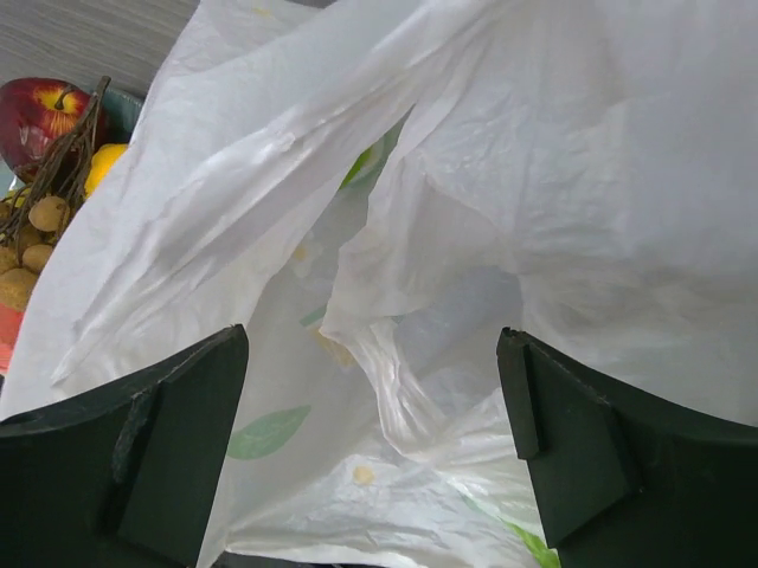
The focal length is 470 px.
From the wrist camera's view, if the gripper slides right, is it moving toward or away from the dark red apple?
[A] toward [B] away from
B

Suppose a sheet of paper hides the photo's right half. Would most of the dark red apple be hidden?
[A] yes [B] no
B

